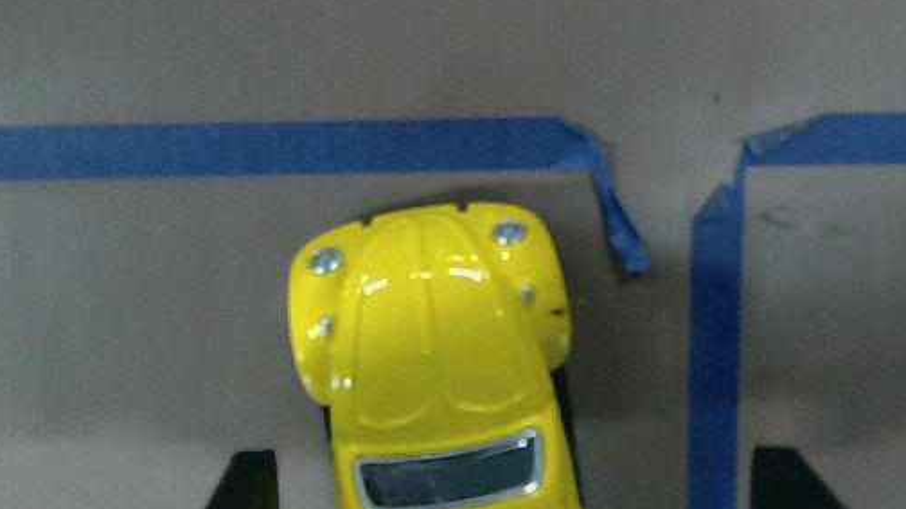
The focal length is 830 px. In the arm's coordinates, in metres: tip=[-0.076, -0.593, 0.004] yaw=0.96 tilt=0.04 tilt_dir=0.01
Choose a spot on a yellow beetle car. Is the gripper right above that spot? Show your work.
Yellow beetle car: pixel (434, 414)
Spot straight below the gripper: (518, 465)
Offset right in the picture ≈ -0.016 m
Offset up in the picture ≈ 0.021 m
Picture right, in the arm's axes = (cos(yaw), sin(yaw)) = (cos(0.96), sin(0.96)) = (0.574, 0.819)
Picture up, in the arm's axes = (-sin(yaw), cos(yaw)) = (-0.819, 0.574)
Move = offset right * picture right + offset up * picture up = -0.016 * (0.574, 0.819) + 0.021 * (-0.819, 0.574) = (-0.026, -0.001) m
Goal = tip + move = (-0.076, -0.593) + (-0.026, -0.001) = (-0.102, -0.594) m
Length of the move = sqrt((-0.026)^2 + (-0.001)^2) = 0.026 m
Lined up (within 0.02 m)? 0.026 >= 0.02, so no
